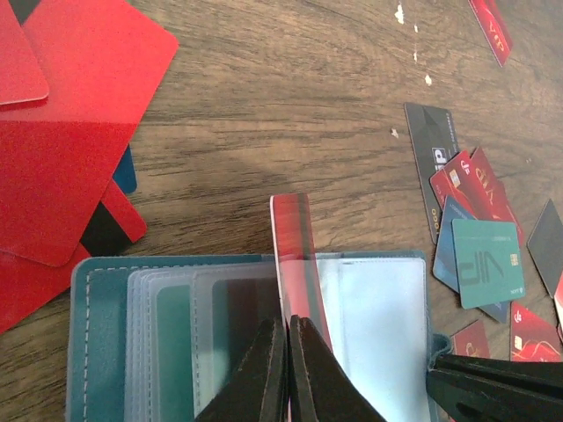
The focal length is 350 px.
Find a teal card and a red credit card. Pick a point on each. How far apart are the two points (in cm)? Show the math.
Teal card: pixel (487, 250), depth ≈ 22.7 cm
Red credit card: pixel (493, 30), depth ≈ 31.3 cm
Offset in the image plane ≈ 20.1 cm
Depth offset = 31.3 - 22.7 = 8.6 cm
Distance = √(offset in the image plane² + depth offset²) = √(20.1² + 8.6²) = 21.9 cm
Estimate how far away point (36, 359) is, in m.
0.09
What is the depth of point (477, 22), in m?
0.29
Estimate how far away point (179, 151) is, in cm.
11.7
